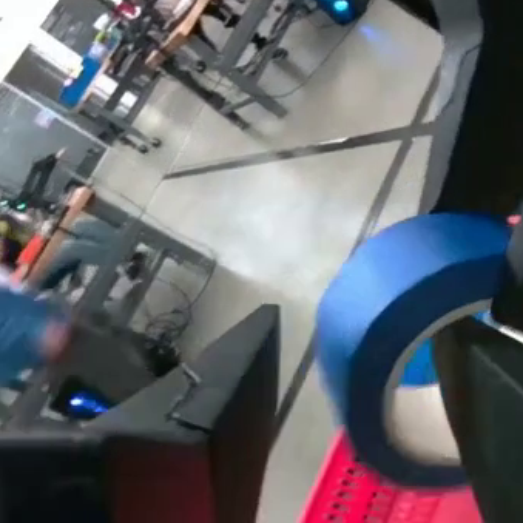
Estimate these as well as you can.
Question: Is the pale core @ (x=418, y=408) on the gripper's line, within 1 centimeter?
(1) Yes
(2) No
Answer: 2

